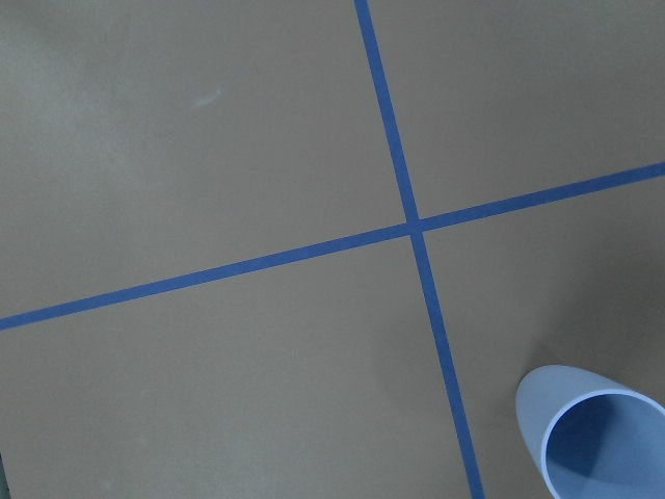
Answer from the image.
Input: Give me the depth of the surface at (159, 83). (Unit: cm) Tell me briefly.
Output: From the viewpoint of this photo, the surface at (159, 83) is 40.4 centimetres away.
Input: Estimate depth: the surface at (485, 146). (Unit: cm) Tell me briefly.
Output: The camera sees the surface at (485, 146) at a depth of 37.6 centimetres.
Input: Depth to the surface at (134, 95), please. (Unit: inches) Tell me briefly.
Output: The depth of the surface at (134, 95) is 16.0 inches.
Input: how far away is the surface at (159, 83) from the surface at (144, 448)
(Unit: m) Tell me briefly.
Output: The distance separating the surface at (144, 448) and the surface at (159, 83) is roughly 0.308 metres.
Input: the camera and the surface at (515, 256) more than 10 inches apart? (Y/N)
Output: Y
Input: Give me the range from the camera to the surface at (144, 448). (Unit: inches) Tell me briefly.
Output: Measured from the camera, the surface at (144, 448) is 16.1 inches away.
